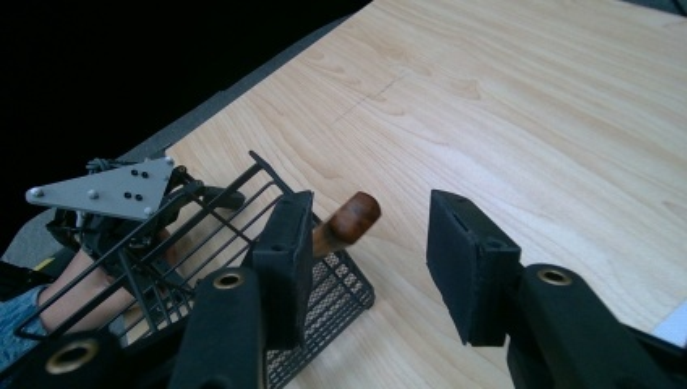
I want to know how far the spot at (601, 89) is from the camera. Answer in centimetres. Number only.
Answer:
31.5
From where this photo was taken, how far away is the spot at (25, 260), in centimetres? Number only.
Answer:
129.9
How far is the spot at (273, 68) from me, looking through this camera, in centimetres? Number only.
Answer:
139.6
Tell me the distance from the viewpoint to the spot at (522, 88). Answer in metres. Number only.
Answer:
0.342
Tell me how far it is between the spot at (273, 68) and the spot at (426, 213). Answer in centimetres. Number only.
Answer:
125.6
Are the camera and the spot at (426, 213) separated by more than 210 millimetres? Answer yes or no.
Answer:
yes
